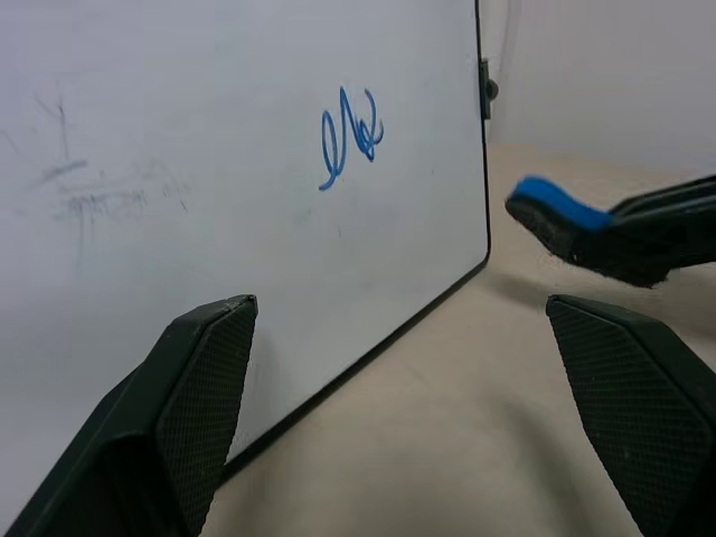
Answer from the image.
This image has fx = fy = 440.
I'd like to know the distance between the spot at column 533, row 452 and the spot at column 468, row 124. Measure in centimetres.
about 16.6 centimetres
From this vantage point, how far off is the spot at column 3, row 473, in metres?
about 0.084 metres
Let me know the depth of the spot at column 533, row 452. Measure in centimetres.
about 14.2 centimetres
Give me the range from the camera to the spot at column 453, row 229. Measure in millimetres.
about 234 millimetres
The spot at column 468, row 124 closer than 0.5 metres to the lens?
yes
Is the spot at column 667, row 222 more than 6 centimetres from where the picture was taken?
yes
